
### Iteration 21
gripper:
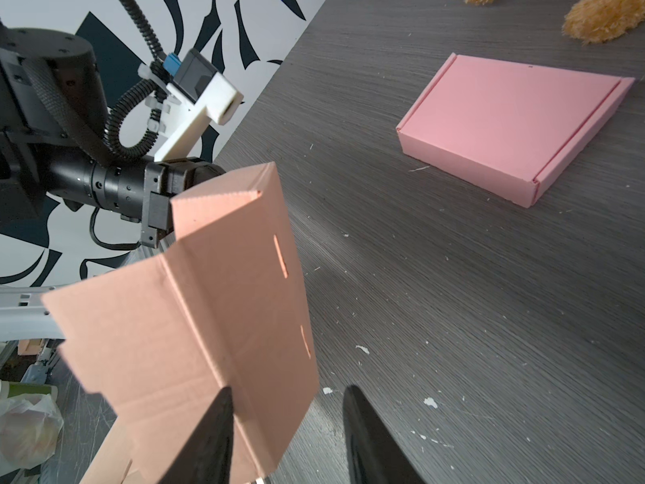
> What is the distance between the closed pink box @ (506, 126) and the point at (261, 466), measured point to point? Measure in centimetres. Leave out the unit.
32.1

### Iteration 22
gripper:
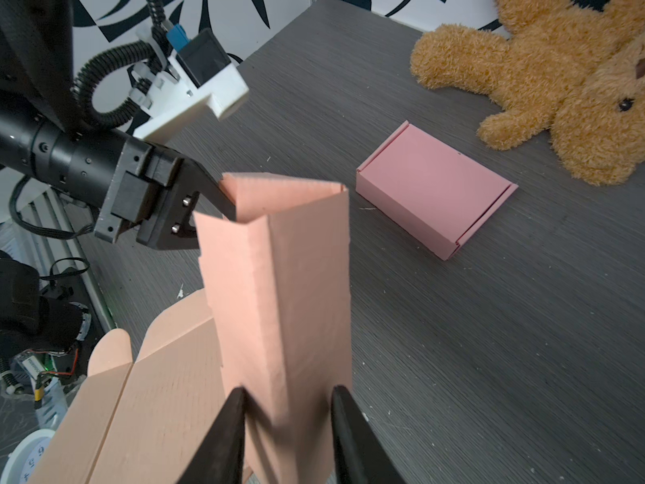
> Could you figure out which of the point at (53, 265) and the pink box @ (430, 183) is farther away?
point at (53, 265)
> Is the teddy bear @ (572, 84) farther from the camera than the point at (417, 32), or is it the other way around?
point at (417, 32)

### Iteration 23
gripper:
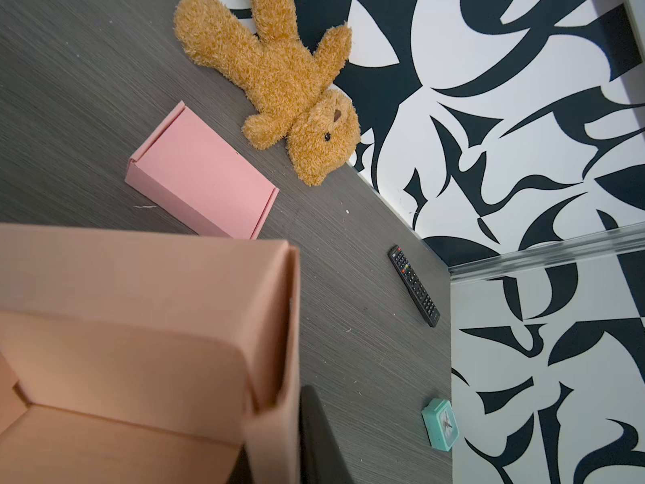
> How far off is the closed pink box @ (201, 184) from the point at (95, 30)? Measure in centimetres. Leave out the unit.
22.4
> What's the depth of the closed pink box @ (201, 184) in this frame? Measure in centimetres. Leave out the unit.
29.7
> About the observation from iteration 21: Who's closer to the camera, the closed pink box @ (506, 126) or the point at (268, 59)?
closed pink box @ (506, 126)
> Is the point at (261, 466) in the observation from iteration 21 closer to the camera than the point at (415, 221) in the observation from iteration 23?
Yes.
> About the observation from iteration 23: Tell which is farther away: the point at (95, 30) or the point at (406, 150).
point at (406, 150)
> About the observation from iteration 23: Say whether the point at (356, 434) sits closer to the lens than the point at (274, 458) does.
No.
